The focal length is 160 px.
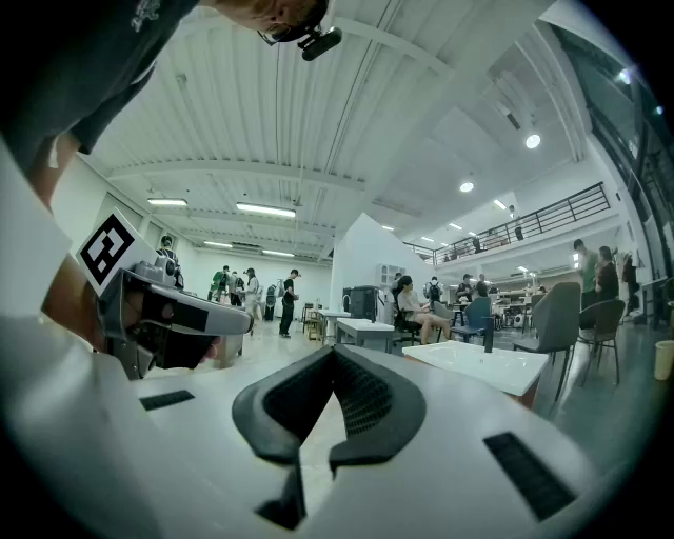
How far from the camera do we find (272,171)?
2.077 meters

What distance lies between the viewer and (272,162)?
6.757 feet

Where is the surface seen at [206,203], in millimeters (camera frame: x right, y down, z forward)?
(-3060, -1477, 3022)

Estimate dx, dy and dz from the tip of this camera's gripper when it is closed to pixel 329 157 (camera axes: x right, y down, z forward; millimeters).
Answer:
(-85, -1565, 1854)

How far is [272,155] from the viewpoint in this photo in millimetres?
1920

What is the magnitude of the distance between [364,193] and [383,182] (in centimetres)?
38.3

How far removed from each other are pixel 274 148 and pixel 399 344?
11.771 feet

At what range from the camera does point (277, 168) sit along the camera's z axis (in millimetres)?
2096

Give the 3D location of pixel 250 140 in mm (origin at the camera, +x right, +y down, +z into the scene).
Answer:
(-1147, -1681, 1647)

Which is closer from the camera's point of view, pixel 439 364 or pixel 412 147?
pixel 439 364

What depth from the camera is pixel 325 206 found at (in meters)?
3.160

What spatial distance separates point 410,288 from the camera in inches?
104.84

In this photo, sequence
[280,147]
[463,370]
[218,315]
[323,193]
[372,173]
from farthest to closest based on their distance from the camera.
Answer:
1. [323,193]
2. [372,173]
3. [280,147]
4. [463,370]
5. [218,315]

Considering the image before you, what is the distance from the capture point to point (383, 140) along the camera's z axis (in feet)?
5.276

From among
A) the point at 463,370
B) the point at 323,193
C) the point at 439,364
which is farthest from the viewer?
the point at 323,193

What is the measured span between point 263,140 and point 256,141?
0.376 ft

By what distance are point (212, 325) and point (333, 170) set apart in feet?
8.406

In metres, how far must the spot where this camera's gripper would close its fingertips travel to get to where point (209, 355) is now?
0.173

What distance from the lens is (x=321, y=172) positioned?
2236 mm

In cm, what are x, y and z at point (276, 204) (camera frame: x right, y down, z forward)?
(-126.3, -130.1, 314.5)

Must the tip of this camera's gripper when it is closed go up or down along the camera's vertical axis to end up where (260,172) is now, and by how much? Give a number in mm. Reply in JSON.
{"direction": "up", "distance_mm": 1450}

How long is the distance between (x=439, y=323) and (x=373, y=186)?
225.2 cm

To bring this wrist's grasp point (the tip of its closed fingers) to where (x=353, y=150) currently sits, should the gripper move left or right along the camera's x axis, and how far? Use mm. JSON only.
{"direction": "right", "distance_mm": 239}

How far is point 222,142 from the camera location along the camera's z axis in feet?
5.238

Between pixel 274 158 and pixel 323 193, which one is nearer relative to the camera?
pixel 274 158

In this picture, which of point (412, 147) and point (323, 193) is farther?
point (323, 193)

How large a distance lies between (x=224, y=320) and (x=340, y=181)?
2.556m
